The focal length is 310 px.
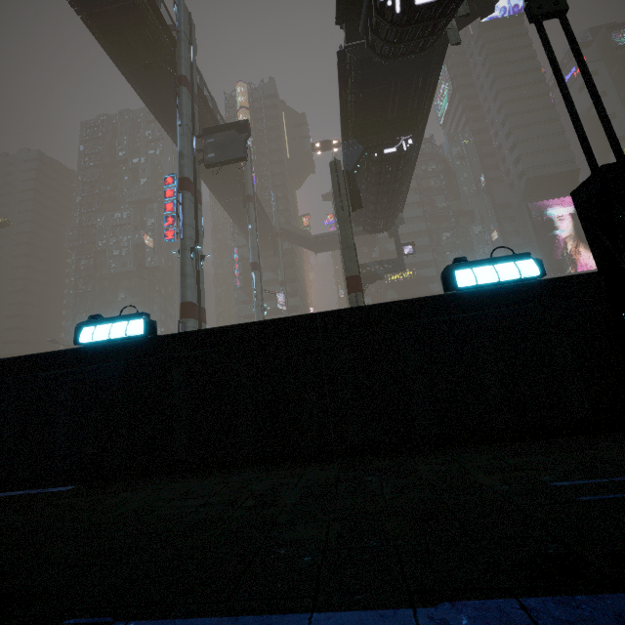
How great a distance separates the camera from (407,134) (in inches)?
846

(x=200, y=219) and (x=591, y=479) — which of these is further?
(x=200, y=219)

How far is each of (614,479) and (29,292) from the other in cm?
10200

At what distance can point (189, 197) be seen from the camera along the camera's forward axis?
847 inches

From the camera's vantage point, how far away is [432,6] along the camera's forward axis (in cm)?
1112

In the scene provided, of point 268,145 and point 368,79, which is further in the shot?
point 268,145

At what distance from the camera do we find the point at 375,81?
17438mm

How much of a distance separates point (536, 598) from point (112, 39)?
1427 inches

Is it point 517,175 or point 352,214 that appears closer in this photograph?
point 352,214

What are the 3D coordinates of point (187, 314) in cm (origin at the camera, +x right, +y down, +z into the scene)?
(-766, 15, 1923)

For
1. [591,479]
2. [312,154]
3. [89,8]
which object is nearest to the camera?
[591,479]

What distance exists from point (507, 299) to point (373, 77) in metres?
18.2

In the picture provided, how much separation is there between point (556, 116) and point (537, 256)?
26.8 metres

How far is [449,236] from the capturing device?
198 feet

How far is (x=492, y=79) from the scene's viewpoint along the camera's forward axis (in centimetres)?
6206

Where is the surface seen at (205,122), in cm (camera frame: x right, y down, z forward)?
(-1119, -1987, 3269)

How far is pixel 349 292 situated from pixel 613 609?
17.3m

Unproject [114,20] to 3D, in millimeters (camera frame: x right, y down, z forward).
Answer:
(-14693, -21731, 23219)

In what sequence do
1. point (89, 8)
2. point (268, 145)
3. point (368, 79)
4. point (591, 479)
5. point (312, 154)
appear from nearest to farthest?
point (591, 479)
point (368, 79)
point (89, 8)
point (268, 145)
point (312, 154)

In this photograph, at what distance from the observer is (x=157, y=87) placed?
2847 centimetres

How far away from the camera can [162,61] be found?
84.1 feet

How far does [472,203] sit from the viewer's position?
61.1 m

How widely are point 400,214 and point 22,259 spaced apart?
8891 cm
